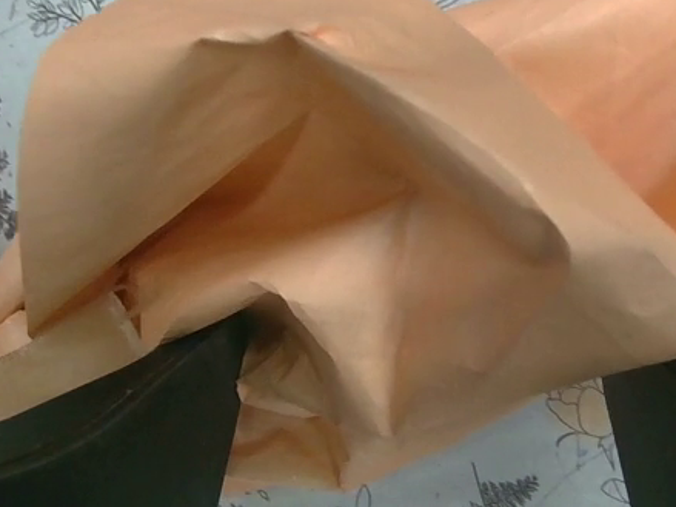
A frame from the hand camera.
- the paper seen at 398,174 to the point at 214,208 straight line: 1.5 inches
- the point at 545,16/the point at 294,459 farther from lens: the point at 294,459
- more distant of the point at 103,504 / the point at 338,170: the point at 338,170
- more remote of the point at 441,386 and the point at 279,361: the point at 279,361
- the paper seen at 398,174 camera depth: 4.5 inches
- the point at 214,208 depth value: 5.1 inches
